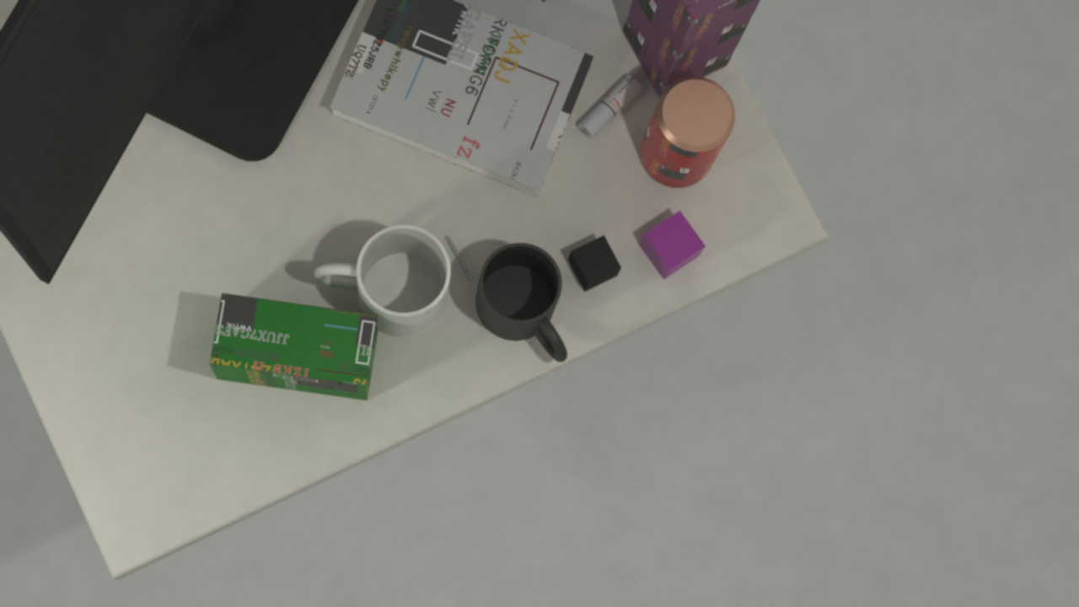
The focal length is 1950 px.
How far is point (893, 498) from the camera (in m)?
2.465
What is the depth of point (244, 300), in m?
1.611
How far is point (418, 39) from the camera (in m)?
1.725
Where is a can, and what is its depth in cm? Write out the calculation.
Position in the image: (687, 131)
Edge pixels: (652, 117), (721, 148)
Size in pixels = √((721 - 652)² + (148 - 117)²) = 76 px
Physical size ≈ 6.3 cm
Distance = focal length × physical size / size in pixels = 1950 × 6.3 / 76 = 161.6 cm
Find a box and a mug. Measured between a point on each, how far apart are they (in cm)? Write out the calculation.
Box: at (294, 346), depth ≈ 160.6 cm
Mug: at (397, 279), depth ≈ 169.7 cm
Difference in the image plane ≈ 9.7 cm
Depth difference = 169.7 - 160.6 = 9.1 cm
Distance = √(difference in the image plane² + depth difference²) = √(9.7² + 9.1²) = 13.3 cm
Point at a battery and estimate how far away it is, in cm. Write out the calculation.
Position in the image: (609, 106)
Edge pixels: (583, 133), (636, 80)
Size in pixels = √((636 - 583)² + (133 - 80)²) = 75 px
Physical size ≈ 6.9 cm
Distance = focal length × physical size / size in pixels = 1950 × 6.9 / 75 = 179.4 cm
